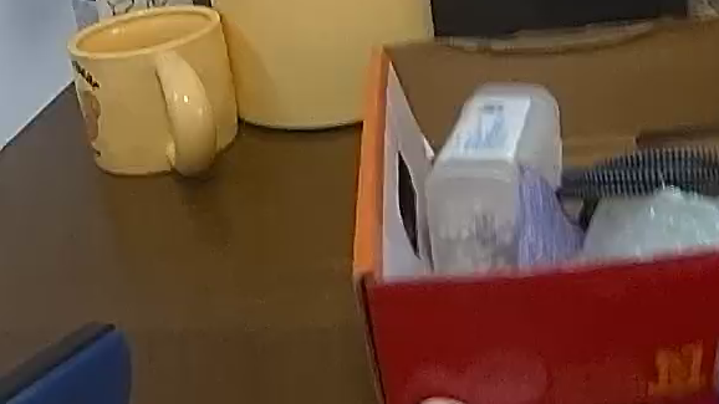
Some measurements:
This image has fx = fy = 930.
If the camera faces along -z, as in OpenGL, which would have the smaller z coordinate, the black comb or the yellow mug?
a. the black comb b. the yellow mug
b

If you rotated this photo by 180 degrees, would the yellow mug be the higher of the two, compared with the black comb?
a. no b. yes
a

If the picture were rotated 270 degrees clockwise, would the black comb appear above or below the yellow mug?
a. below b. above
b

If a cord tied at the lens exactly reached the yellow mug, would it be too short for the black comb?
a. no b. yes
a

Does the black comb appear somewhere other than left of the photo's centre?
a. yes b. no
a

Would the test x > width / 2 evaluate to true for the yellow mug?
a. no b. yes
a

